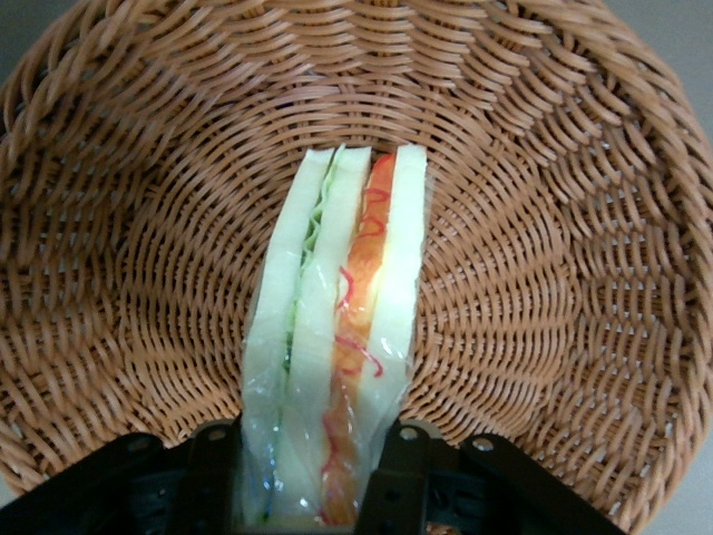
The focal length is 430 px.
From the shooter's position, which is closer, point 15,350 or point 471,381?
point 15,350

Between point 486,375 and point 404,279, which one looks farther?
point 486,375

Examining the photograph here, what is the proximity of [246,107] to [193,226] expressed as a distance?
0.057m

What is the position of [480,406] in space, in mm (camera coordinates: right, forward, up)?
(61, 217, -67)

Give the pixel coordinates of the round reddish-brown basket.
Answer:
[535, 279]

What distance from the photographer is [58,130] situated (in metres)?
0.146

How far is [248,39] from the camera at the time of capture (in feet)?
0.510

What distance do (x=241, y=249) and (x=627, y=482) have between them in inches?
7.77

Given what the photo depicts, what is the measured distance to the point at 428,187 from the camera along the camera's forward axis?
0.611 feet

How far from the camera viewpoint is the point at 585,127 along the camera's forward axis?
0.163m

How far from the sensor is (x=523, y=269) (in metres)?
0.197

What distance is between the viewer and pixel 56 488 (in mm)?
99

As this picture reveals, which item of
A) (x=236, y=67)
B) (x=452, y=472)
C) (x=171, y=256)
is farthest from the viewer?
(x=171, y=256)

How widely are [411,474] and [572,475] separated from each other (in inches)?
5.64

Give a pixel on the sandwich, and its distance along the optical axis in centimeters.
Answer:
(345, 323), 13.3 centimeters

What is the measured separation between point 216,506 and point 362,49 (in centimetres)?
15.6

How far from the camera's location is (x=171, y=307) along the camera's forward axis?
200 millimetres

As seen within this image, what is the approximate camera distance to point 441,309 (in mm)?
204

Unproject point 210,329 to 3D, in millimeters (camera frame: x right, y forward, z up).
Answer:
(-71, 206, -27)
